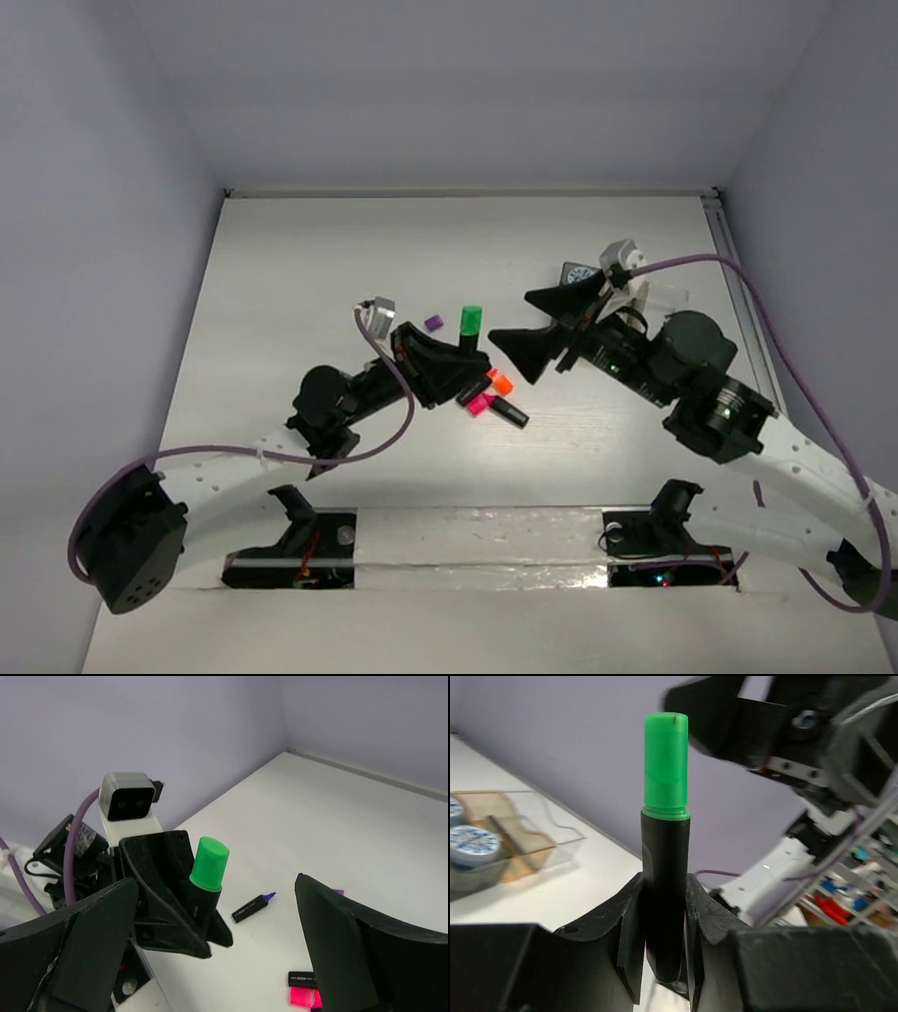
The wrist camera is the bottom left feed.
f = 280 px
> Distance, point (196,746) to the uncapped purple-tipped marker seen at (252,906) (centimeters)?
46.7 cm
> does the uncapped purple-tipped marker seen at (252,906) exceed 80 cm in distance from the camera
no
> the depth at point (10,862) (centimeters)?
34.6 cm
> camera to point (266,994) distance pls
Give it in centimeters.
44.4 cm
